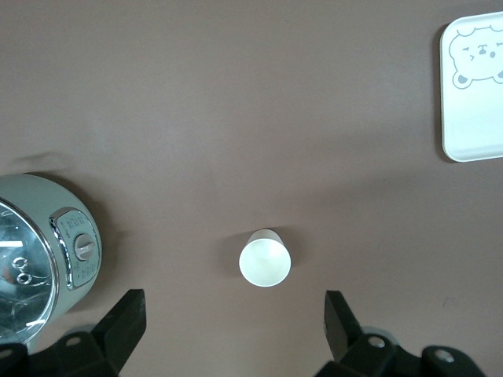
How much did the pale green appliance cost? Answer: Can't tell from the photo.
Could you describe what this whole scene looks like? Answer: A few items are spread out on a plain greyish-brown surface, with two black gripper fingers reaching in from the bottom edge. There is a pale green appliance with a clear round top and a dial on the left, a small white cup-like object near the middle, and a white rounded panel with a bear face drawn on it at the upper right.
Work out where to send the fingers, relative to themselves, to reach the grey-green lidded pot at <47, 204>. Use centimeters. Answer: left: 29.3 cm, then up: 1.9 cm, then forward: 28.1 cm
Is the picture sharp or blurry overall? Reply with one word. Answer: Sharp
